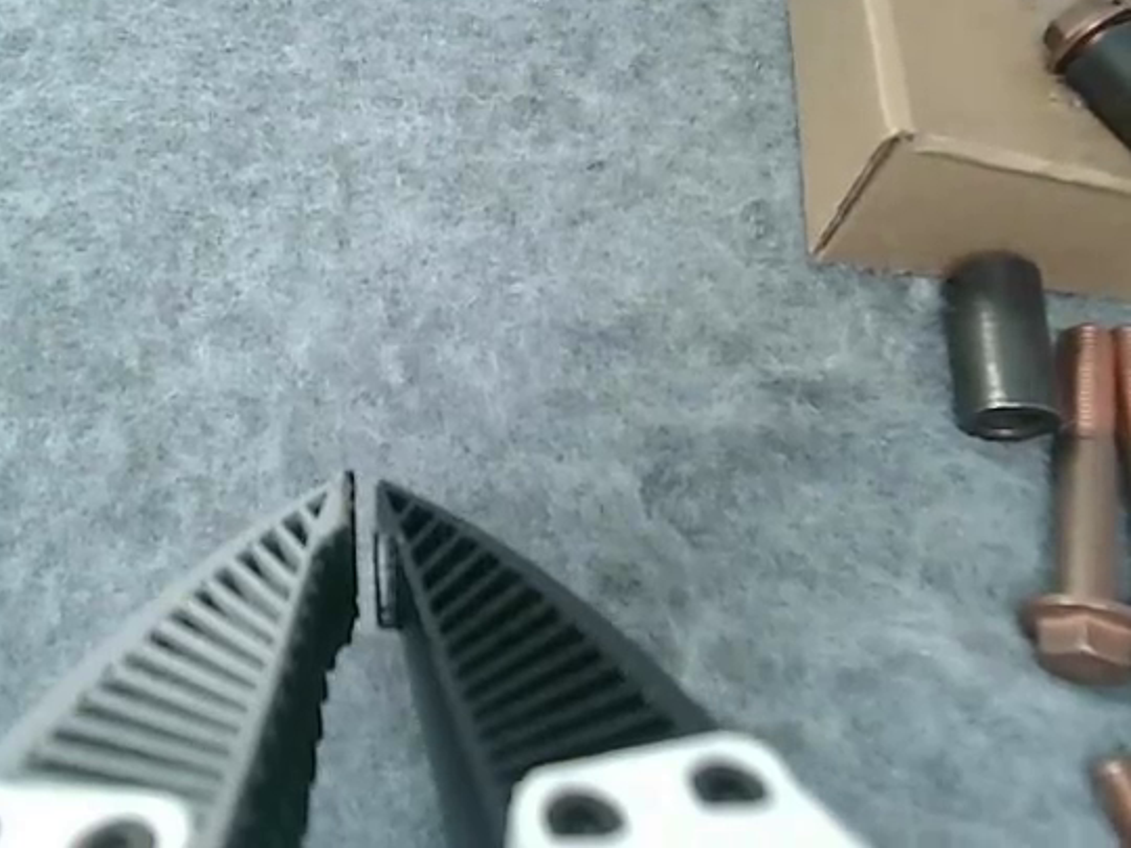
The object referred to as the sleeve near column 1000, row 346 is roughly 3.7 cm long.
